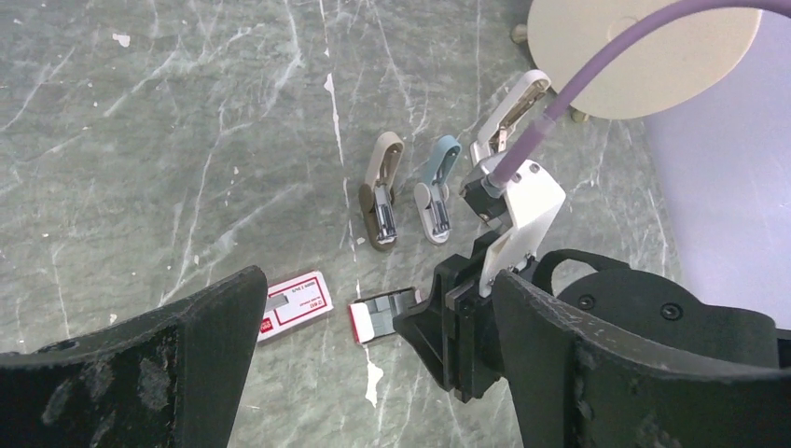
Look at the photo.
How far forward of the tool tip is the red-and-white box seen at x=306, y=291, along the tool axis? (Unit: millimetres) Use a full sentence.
Only counting the approach direction, the red-and-white box seen at x=306, y=291 is forward of the fingertip plane by 90 millimetres.

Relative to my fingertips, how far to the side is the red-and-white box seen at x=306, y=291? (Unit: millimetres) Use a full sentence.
The left/right gap between the gripper fingers and the red-and-white box seen at x=306, y=291 measures 69 millimetres left.

